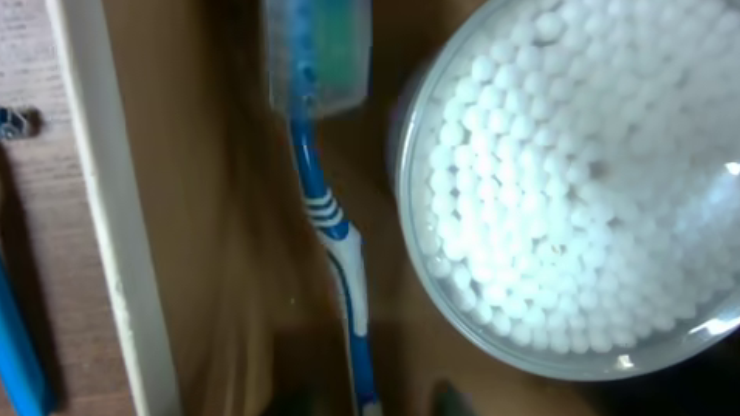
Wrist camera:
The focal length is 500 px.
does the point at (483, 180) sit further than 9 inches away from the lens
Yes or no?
no
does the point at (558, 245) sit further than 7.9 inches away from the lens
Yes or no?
no
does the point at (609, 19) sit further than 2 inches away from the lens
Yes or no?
yes
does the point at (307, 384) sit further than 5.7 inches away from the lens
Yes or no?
yes
